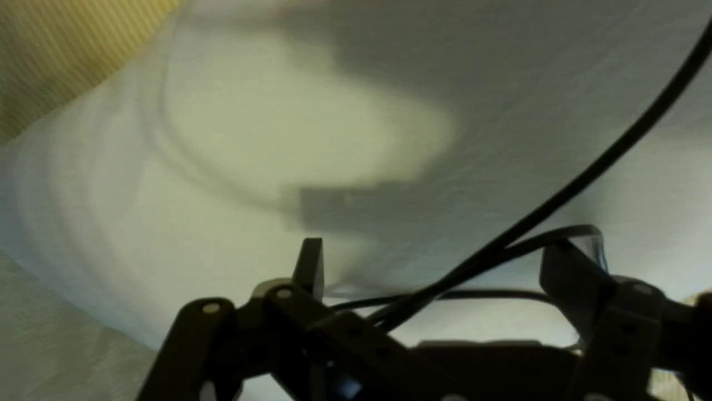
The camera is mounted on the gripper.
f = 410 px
1. Which has the lower depth value, the spot at pixel x=29, y=307 or the spot at pixel x=648, y=139?
spot at pixel x=648, y=139
2. which is nearer, the spot at pixel x=587, y=67 or the spot at pixel x=475, y=365
spot at pixel x=475, y=365
3. Which is closer to the camera if you compare the spot at pixel x=168, y=365 and the spot at pixel x=350, y=78?
spot at pixel x=168, y=365
